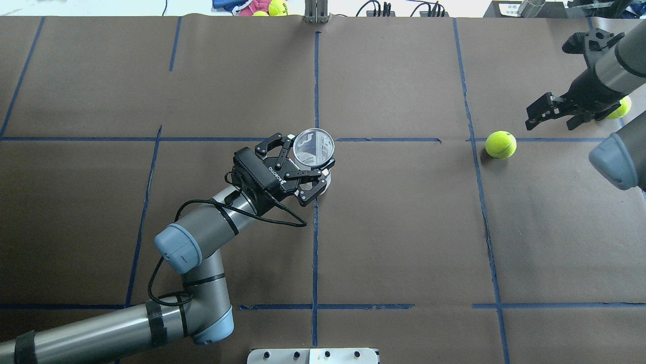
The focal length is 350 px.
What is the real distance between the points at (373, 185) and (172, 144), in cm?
51.4
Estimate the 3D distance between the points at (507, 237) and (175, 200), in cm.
78.0
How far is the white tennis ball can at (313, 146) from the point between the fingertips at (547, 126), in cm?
49.2
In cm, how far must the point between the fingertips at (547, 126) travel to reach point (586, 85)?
15.4
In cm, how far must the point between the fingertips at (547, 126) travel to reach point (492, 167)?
16.4
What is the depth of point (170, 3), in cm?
119.2
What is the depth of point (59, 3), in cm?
118.8
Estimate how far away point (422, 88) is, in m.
0.95
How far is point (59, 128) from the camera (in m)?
0.90
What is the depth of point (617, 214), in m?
0.83
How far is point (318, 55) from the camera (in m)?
0.99
